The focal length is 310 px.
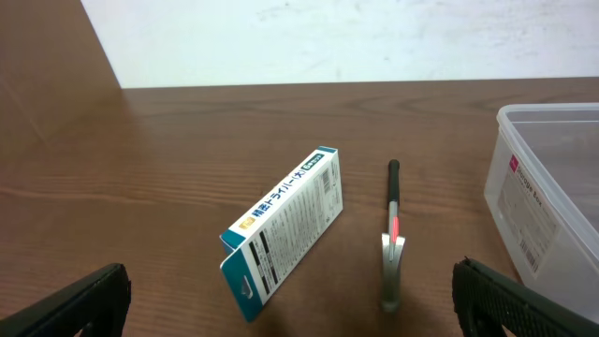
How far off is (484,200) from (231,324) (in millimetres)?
278

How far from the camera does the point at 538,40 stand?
503 mm

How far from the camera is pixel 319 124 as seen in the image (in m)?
0.480

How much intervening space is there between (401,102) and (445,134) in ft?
0.369

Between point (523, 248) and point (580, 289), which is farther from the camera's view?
point (523, 248)

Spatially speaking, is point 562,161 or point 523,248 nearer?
point 523,248

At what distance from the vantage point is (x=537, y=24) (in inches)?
19.24

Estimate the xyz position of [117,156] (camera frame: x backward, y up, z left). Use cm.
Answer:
(-46.1, 1.9, 28.2)

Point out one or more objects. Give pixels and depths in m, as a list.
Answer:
- container wall (534, 201): 0.215 m
- box (285, 229): 0.246 m

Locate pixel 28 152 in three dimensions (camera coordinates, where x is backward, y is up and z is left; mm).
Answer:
(-495, 28, 450)

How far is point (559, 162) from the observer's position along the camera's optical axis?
11.44 inches

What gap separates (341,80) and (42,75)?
532 mm

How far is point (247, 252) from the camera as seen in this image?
8.38 inches

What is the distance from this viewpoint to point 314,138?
17.75 inches

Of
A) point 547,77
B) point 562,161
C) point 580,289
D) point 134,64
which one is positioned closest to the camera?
point 580,289

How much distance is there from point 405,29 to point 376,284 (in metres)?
0.448

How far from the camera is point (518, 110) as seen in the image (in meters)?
0.265

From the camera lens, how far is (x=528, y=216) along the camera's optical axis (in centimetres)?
22.8
